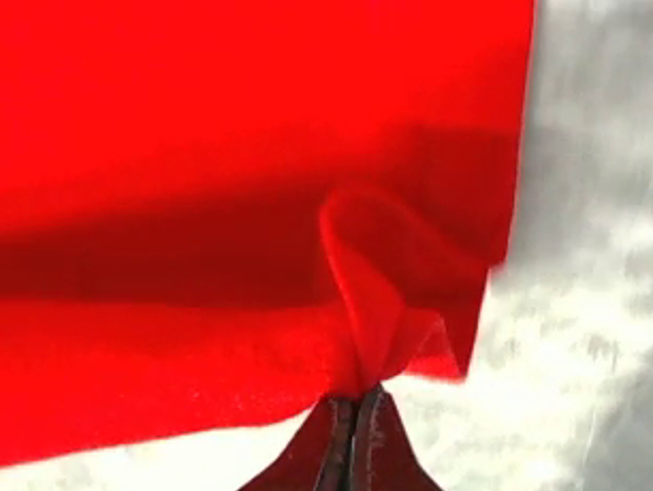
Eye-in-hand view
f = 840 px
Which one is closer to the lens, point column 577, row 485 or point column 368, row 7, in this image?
point column 368, row 7

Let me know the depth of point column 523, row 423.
26.2 centimetres

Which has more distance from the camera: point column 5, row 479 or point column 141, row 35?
point column 5, row 479

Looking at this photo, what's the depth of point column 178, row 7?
16.7 centimetres

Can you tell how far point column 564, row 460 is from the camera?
27.4 centimetres

